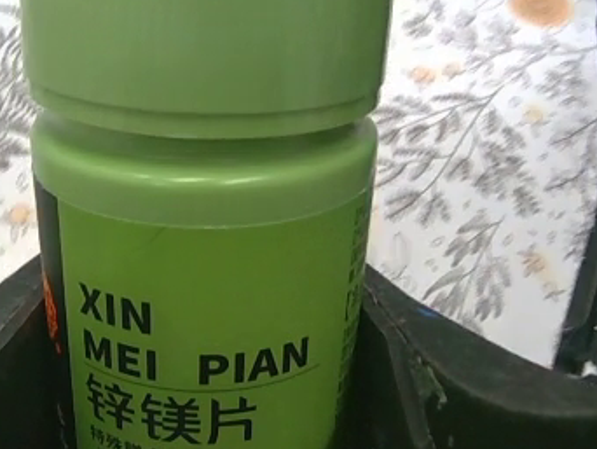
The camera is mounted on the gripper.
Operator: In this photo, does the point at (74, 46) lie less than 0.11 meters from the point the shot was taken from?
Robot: Yes.
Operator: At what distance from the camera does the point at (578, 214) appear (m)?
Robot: 0.383 meters.
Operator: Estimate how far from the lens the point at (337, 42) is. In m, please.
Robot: 0.077 meters.
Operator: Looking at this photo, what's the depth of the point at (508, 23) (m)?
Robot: 0.449 meters.
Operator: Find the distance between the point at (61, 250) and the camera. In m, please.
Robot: 0.086 meters.
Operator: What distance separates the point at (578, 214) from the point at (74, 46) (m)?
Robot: 0.355 meters.
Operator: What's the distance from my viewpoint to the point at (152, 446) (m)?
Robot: 0.092 meters.
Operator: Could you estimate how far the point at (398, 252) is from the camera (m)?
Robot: 0.361 meters.
